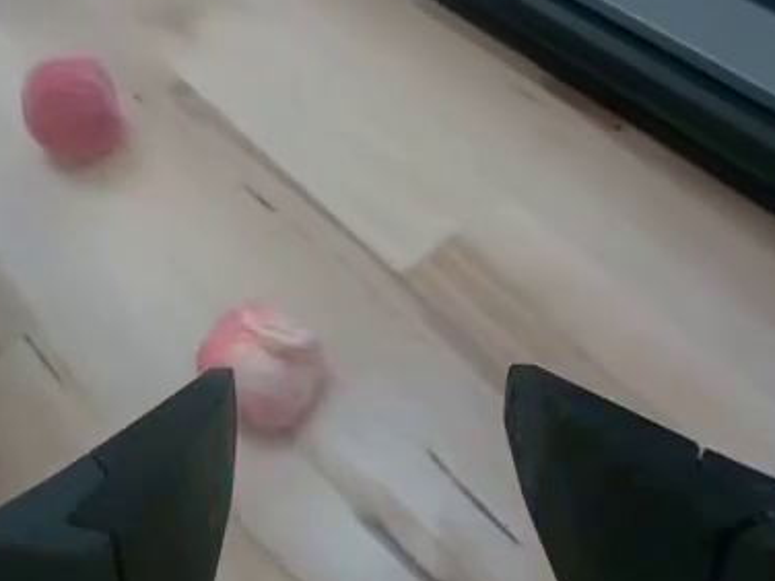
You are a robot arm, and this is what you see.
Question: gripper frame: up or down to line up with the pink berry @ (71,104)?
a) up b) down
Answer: a

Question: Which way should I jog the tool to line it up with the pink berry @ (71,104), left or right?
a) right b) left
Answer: b

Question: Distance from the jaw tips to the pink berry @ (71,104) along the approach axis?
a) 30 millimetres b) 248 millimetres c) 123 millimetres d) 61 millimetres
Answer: c

